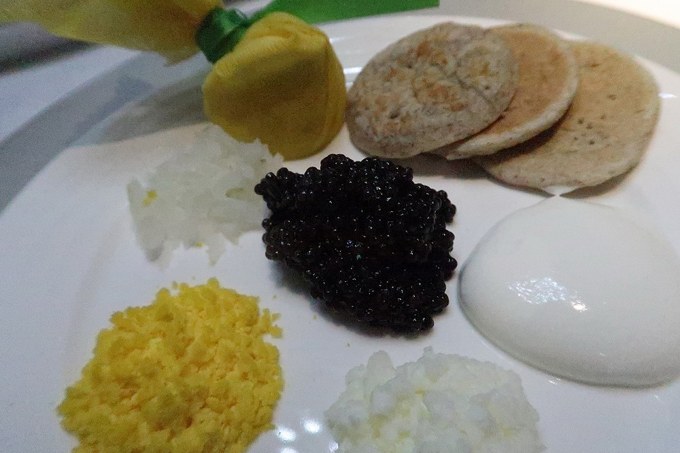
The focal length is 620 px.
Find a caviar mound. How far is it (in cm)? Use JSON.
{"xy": [364, 240], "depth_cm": 14.9}
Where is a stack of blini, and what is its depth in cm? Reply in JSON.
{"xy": [506, 104], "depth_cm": 17.4}
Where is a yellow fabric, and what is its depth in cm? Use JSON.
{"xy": [278, 87], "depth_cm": 17.7}
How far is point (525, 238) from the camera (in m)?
0.153
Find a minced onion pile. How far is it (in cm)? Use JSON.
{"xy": [200, 196], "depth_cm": 16.8}
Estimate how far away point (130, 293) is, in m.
0.159
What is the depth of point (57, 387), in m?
0.139
